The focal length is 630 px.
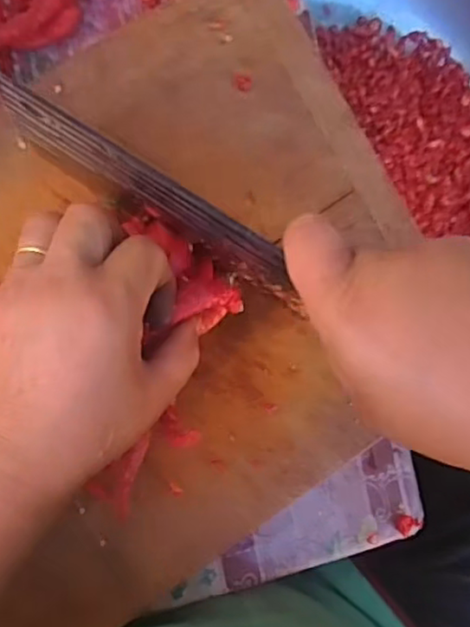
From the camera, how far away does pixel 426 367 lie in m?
0.22

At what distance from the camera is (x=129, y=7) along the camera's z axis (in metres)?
0.38

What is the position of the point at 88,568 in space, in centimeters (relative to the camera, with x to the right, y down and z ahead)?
(-7.7, 13.5, 30.6)

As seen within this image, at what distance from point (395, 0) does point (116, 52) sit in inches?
25.82

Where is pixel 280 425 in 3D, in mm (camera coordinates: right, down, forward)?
(23, 65, 349)

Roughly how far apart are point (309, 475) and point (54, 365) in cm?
17.0

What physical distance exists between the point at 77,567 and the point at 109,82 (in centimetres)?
25.2

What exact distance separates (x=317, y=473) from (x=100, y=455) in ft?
0.47

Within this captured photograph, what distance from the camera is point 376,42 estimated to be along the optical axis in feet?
3.00

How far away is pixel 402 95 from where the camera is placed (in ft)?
2.92

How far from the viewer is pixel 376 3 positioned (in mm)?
905

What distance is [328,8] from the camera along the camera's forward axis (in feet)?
2.95

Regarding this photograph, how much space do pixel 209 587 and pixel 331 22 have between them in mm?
771

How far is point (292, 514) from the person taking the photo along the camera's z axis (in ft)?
1.19

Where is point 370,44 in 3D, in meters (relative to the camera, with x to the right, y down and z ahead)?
(0.164, -0.331, 0.913)

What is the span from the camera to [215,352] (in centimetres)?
34.5

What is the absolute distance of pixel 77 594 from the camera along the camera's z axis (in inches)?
12.01

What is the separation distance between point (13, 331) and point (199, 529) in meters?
0.15
